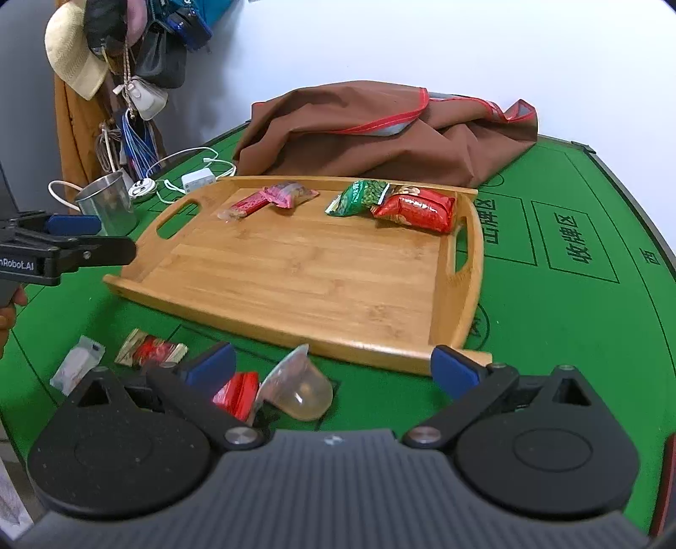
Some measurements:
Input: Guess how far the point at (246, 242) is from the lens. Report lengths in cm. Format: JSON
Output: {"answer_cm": 33.9}
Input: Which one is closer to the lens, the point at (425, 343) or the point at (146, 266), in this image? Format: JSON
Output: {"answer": "point at (425, 343)"}
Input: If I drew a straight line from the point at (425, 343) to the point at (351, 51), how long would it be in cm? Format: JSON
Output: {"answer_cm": 80.4}
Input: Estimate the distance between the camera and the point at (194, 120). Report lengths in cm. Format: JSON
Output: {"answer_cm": 102.9}
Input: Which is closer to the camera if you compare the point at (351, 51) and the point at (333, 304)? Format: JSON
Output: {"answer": "point at (333, 304)"}
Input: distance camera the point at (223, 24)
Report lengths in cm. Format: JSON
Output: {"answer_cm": 74.3}
